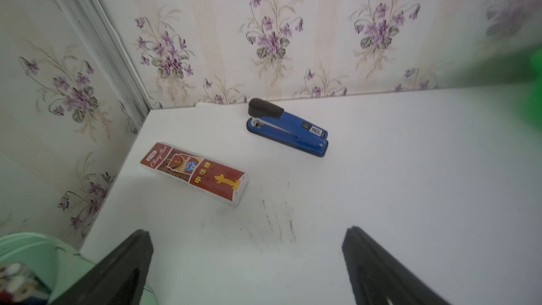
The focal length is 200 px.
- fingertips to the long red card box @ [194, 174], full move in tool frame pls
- left: 8.8 centimetres / down: 13.3 centimetres / forward: 19.8 centimetres
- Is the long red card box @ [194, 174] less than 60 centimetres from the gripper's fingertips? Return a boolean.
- true
